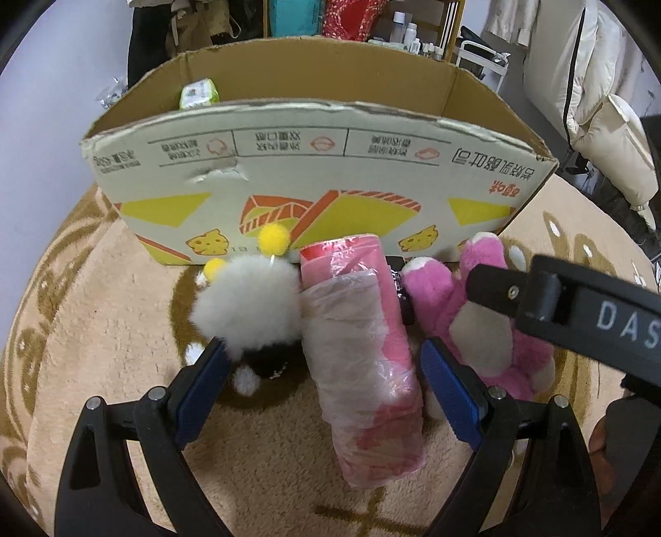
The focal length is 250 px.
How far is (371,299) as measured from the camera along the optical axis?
0.389 ft

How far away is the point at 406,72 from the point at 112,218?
1.018 feet

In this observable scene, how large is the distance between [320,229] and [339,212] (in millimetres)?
16

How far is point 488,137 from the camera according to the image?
77 millimetres

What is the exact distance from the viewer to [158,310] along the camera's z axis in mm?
141

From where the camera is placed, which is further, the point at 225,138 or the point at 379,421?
the point at 379,421

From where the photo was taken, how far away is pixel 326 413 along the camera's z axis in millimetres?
107

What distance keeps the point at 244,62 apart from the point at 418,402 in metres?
0.261

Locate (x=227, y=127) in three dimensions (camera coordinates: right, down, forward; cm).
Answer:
(-3.4, -4.8, 7.2)

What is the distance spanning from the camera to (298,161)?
91 mm

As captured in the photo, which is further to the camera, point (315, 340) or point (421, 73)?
point (421, 73)

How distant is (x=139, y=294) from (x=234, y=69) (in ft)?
0.624

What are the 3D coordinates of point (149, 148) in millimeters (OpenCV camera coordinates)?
(-68, -47, 72)

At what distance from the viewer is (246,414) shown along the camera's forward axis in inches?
4.77

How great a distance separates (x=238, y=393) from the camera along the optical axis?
0.417 feet

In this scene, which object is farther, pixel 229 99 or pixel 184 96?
pixel 229 99

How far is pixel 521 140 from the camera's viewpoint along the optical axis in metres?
0.109

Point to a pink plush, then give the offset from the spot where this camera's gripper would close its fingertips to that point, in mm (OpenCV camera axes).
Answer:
(479, 331), offset (76, -4, -23)

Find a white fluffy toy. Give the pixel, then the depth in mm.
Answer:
(248,306), 106 mm

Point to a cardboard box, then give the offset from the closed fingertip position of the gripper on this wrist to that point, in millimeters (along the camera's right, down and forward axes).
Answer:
[314,157], offset (-4, -77, -41)
